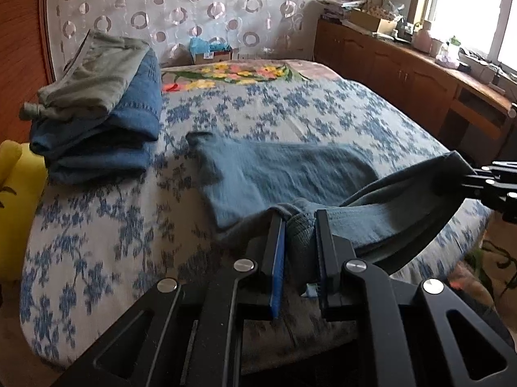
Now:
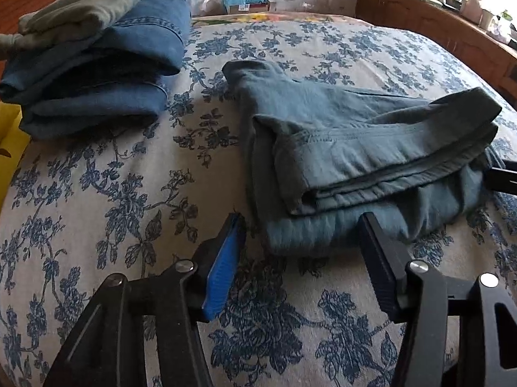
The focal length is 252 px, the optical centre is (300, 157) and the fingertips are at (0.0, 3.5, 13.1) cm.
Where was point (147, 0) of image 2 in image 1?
[132, 86]
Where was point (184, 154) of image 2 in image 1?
[164, 193]
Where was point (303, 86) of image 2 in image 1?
[238, 146]
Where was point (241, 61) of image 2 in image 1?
[197, 130]
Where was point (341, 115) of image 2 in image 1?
[263, 164]
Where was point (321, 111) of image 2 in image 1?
[248, 162]
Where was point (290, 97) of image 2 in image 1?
[228, 155]
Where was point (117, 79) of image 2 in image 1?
[118, 145]
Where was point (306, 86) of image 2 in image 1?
[241, 145]
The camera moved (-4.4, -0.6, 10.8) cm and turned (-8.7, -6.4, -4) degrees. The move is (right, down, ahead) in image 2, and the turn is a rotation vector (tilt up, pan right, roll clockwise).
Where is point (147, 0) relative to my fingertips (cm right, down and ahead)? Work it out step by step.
Match in image 1: (132, 86)
Lens distortion: too large to triangulate
Depth by eye ~ 15.9 cm
Right of the camera ~ -13.5 cm
Down from the camera ~ -13.9 cm
From the fingertips = (right, down, depth) - fingertips = (-13.5, -13.9, 15.9) - (0.0, 3.5, 13.1) = (-13.5, -17.4, 2.8) cm
Between the fingers? no
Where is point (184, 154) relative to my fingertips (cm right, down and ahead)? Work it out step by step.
Match in image 1: (164, 193)
Lens distortion: too large to triangulate
Depth by eye ~ 16.3 cm
Right of the camera ~ -8.1 cm
Down from the camera ~ -0.2 cm
From the fingertips = (right, down, depth) - fingertips = (-8.1, -0.2, 16.3) - (0.0, 3.5, 13.1) = (-8.1, -3.7, 3.2) cm
Between the fingers? no
